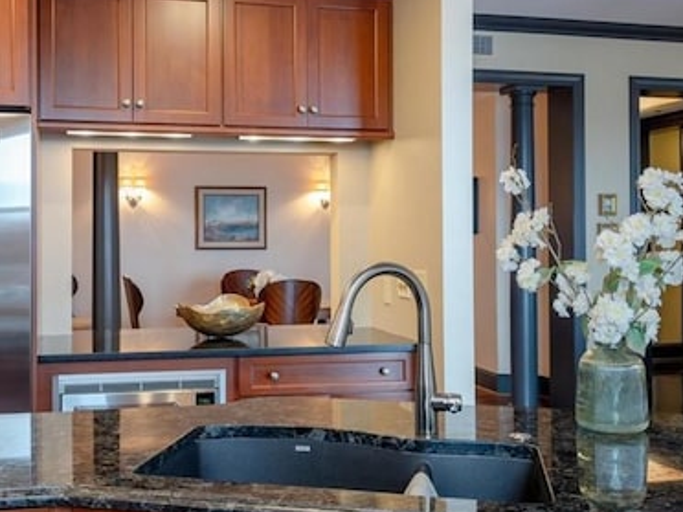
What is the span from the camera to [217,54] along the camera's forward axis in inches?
130

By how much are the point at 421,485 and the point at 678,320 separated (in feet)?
24.3

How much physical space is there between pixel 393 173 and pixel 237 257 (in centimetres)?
471

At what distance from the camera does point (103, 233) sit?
20.1 feet

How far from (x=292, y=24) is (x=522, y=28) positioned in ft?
6.22

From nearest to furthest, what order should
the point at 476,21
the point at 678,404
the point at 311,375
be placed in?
the point at 311,375, the point at 476,21, the point at 678,404

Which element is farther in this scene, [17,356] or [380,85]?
[380,85]

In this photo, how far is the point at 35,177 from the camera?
2843 millimetres

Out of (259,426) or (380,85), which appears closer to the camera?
(259,426)

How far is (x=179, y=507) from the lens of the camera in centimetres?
126

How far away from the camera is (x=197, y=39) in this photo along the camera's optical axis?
129 inches

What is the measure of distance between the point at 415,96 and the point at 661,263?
1902mm

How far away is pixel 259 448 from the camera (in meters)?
1.73

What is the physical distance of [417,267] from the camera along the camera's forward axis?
3.36m

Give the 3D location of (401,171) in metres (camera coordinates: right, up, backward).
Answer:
(0.26, 0.38, -3.51)

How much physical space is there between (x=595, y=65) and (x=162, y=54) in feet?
9.52

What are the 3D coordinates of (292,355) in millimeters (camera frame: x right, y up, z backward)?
(-197, -394, -3106)

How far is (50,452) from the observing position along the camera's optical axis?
1.50m

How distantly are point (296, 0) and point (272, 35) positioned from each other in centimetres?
19

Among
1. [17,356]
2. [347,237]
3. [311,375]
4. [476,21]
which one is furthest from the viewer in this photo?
[476,21]

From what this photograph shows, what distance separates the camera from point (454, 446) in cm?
165

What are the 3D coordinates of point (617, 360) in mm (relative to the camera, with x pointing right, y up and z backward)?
(559, -213, -1677)

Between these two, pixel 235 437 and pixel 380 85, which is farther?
pixel 380 85
